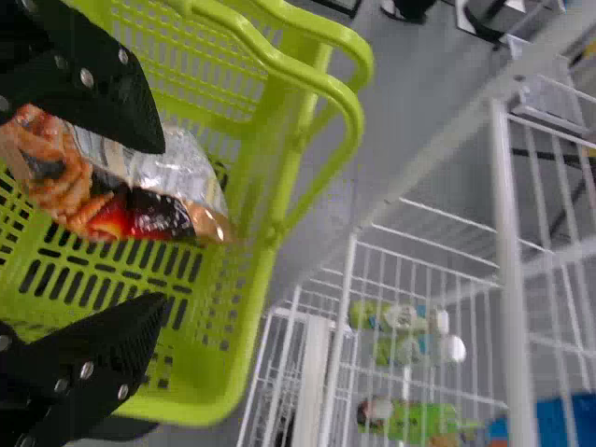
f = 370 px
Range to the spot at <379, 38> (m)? Approx. 1.875 m.
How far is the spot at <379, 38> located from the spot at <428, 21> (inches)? Approx. 16.1 in.
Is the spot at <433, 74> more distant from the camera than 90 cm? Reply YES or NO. YES.
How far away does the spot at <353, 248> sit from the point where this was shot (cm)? Approx. 51.0 cm.
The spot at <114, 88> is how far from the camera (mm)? Approx. 122 mm.
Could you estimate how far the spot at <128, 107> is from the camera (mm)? Approx. 131 mm.
